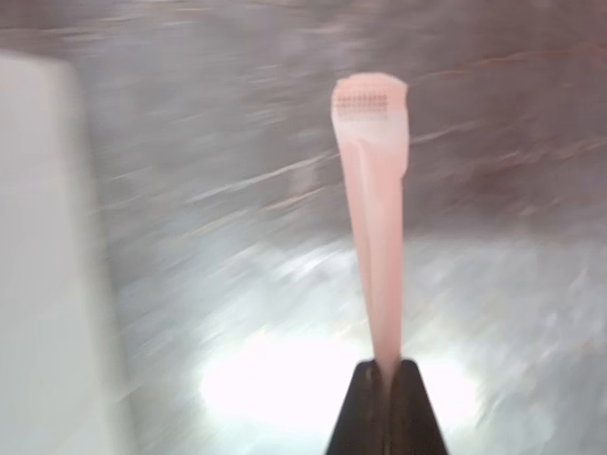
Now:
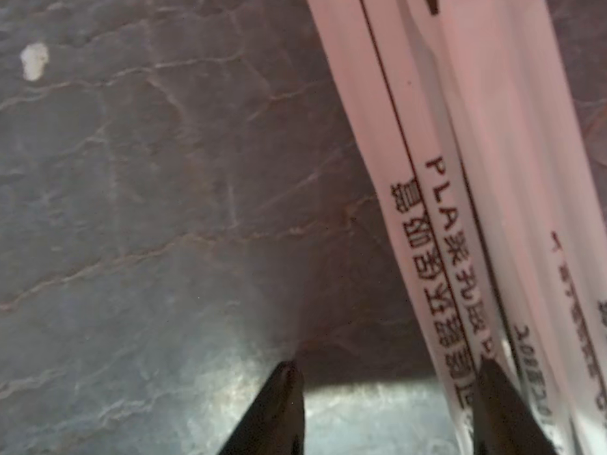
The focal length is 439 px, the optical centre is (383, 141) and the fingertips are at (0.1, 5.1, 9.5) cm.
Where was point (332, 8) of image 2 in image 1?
out of view
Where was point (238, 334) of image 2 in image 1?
[604, 118]
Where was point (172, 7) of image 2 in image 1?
out of view
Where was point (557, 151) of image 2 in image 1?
out of view
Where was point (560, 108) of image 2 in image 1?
out of view
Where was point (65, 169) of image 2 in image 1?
out of view
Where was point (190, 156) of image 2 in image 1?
out of view
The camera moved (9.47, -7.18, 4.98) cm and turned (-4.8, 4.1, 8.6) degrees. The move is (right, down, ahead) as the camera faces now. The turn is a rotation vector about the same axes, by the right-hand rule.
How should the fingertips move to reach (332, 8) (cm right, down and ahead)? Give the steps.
Same point in image 1: out of view, so can't triangulate
Depth ≈ 9.2 cm
Right of the camera ≈ -1.1 cm
Down from the camera ≈ -2.6 cm
Offset = (right, down, depth) - fingertips = (-1.1, -2.6, 9.2) - (0.1, 5.1, 9.5) = (-1.2, -7.7, -0.3) cm
Is that point where the fingertips would close? no
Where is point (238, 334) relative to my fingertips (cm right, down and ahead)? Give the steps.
Same point in image 1: (604, 118)
Lens distortion: small
With the camera's turn undone = (604, 118) rotated by (4.8, -4.1, -8.6) degrees = (560, 52)
Shift in x = 560 - 238 = 322 px
Pixels from centre = 560 - 383 = 177 px
Depth = (focal length * move right - pixels from centre * move ahead) / shift = (439 * 9.47 - 177 * 4.98) / 322 = (4157.33 - 881.46) / 322 = 3275.87 / 322 = 10.2 cm
Right of the camera ≈ -3.4 cm
Down from the camera ≈ 4.2 cm
Offset = (right, down, depth) - fingertips = (-3.4, 4.2, 10.2) - (0.1, 5.1, 9.5) = (-3.5, -0.9, 0.7) cm
Is that point where the fingertips would close? maybe
